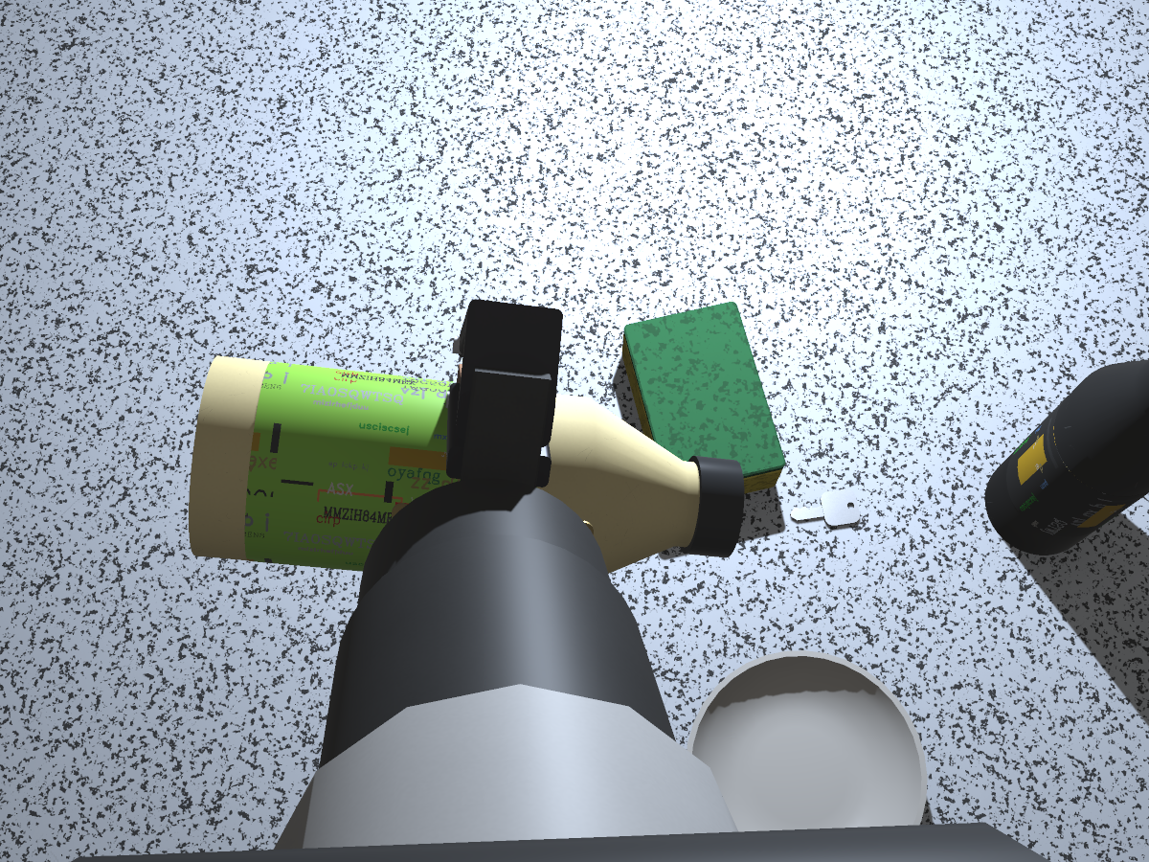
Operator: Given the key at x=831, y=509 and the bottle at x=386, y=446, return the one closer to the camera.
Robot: The bottle.
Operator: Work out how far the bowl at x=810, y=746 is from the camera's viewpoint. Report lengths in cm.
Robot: Around 69.3 cm.
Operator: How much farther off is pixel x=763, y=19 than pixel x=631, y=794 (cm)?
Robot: Around 68.4 cm.
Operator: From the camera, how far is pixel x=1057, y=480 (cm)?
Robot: Around 64.3 cm.
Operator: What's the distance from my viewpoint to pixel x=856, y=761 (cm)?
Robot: Around 69.0 cm.
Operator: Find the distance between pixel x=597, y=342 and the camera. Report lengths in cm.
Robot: Around 77.7 cm.
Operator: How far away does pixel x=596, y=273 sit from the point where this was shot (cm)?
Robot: Around 79.2 cm.
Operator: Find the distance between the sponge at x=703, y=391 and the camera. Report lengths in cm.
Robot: Around 72.3 cm.
